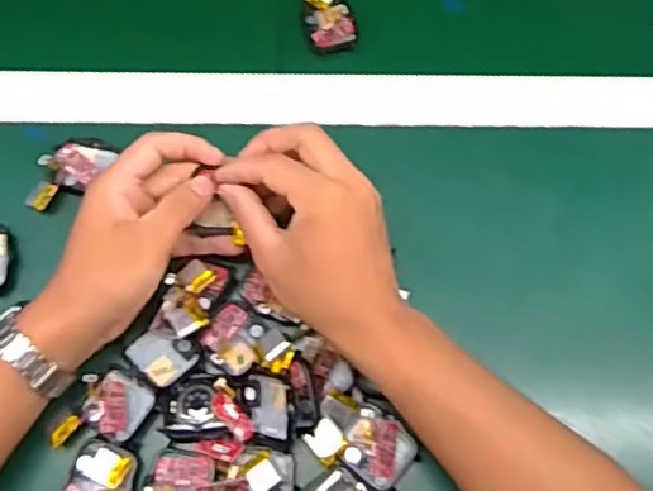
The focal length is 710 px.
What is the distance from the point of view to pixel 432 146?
19.57 inches

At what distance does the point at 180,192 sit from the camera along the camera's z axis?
16.50 inches

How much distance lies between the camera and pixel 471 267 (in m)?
0.490

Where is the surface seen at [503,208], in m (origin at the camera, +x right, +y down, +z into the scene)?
(0.120, -0.026, 0.487)

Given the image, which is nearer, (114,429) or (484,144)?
(114,429)

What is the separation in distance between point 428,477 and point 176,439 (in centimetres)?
14.7

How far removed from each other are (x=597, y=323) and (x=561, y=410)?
6.3cm

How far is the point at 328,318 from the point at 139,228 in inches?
4.57

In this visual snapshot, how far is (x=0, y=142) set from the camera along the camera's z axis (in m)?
0.470

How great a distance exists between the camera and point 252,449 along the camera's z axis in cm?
42.4

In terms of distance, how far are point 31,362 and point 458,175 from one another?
0.296 m

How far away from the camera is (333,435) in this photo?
419 millimetres

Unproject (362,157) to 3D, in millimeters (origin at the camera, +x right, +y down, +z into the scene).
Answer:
(26, -63, 503)

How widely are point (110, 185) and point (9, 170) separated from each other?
11.2 cm

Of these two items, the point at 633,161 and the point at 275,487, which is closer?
the point at 275,487

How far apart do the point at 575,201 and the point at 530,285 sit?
0.064 meters

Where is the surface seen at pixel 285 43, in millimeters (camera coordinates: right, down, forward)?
(-31, -151, 523)

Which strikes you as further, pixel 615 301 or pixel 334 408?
pixel 615 301

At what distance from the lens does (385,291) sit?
0.393 meters

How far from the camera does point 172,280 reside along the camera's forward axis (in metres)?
0.452

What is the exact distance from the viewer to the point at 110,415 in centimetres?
42.2
